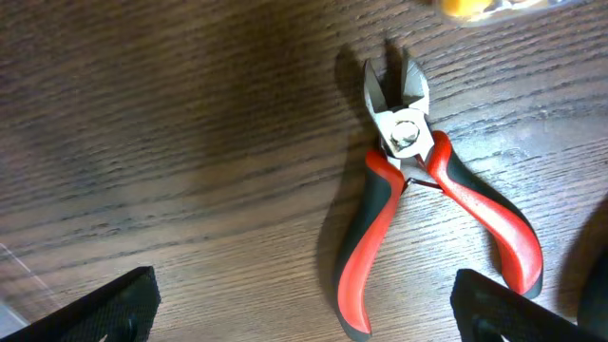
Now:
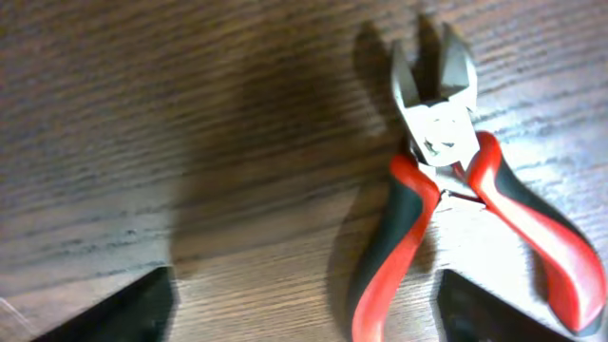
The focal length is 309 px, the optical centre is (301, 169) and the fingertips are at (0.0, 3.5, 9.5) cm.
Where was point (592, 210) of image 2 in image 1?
[531, 194]
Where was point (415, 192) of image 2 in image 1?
[386, 180]
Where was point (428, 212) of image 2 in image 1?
[396, 197]
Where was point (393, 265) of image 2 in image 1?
[369, 240]
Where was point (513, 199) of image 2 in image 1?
[462, 185]
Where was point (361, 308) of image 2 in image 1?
[344, 278]
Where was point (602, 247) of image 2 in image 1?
[541, 225]
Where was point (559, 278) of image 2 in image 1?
[506, 251]
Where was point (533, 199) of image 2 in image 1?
[481, 186]
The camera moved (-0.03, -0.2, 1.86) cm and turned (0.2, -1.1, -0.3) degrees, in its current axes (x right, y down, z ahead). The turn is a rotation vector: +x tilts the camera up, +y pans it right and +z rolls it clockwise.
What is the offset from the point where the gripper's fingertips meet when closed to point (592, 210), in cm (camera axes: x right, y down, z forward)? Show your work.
Match in image 1: (531, 194)
Lens distortion: small
Corrected for the turn = (531, 194) rotated by (-0.2, 1.1, 0.3) degrees = (540, 197)
Shift in x = 540 − 592 = -52 px
Pixels from centre = 540 − 301 = 239 px
Depth = (focal length × move right − pixels from centre × move ahead) ÷ shift = (309 × (-0.03) − 239 × 1.86) ÷ (-52) = (-9.27 − 444.54) ÷ (-52) = -453.81 ÷ (-52) = 8.7 cm
Right of the camera = (x − centre x) × depth ÷ focal length = (592 − 301) × 8.7 ÷ 309 = 8.2 cm
Down from the camera = (y − centre y) × depth ÷ focal length = (210 − 169) × 8.7 ÷ 309 = 1.2 cm
From the fingertips = (right, down, depth) − fingertips = (8.2, 1.2, 8.7) − (0.0, 3.5, 9.5) = (8.2, -2.3, -0.8) cm
Would the fingertips close on that exact spot? no
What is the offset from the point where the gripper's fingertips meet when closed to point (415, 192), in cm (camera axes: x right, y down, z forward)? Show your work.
Match in image 1: (386, 180)
Lens distortion: small
Corrected for the turn = (386, 180) rotated by (-0.2, 1.1, 0.3) degrees = (392, 182)
Shift in x = 392 − 415 = -23 px
Pixels from centre = 392 − 301 = 91 px
Depth = (focal length × move right − pixels from centre × move ahead) ÷ shift = (309 × (-0.03) − 91 × 1.86) ÷ (-23) = (-9.27 − 169.26) ÷ (-23) = -178.53 ÷ (-23) = 7.8 cm
Right of the camera = (x − centre x) × depth ÷ focal length = (415 − 301) × 7.8 ÷ 309 = 2.9 cm
Down from the camera = (y − centre y) × depth ÷ focal length = (192 − 169) × 7.8 ÷ 309 = 0.6 cm
From the fingertips = (right, down, depth) − fingertips = (2.9, 0.6, 7.8) − (0.0, 3.5, 9.5) = (2.9, -2.9, -1.7) cm
Would the fingertips close on that exact spot? no
